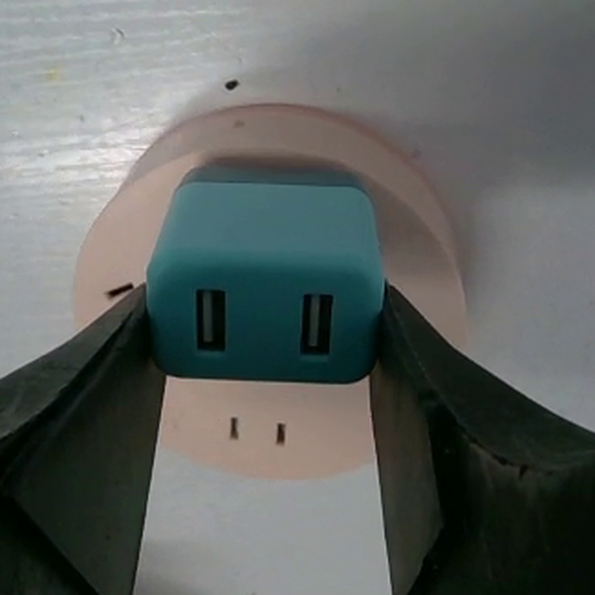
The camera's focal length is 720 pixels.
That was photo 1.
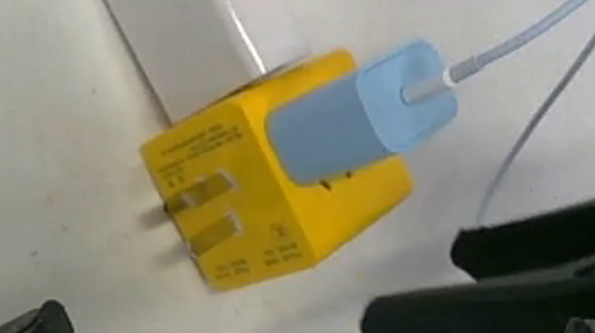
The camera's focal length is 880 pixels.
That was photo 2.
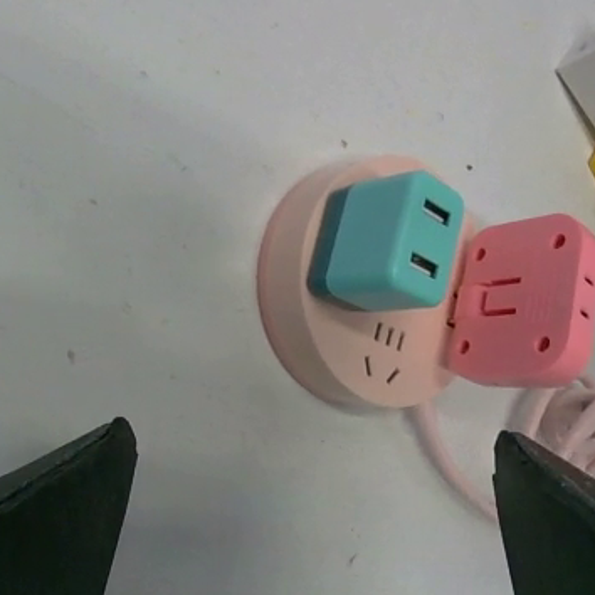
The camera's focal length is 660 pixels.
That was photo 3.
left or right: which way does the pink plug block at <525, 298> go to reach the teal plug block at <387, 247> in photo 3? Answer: left
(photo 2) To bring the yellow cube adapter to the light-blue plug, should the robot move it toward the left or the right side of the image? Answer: right
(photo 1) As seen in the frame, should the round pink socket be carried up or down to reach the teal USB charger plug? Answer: up
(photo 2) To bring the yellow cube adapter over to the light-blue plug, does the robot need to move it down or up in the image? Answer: up
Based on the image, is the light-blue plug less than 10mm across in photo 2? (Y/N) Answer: N.
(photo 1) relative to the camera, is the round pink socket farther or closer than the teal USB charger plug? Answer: farther
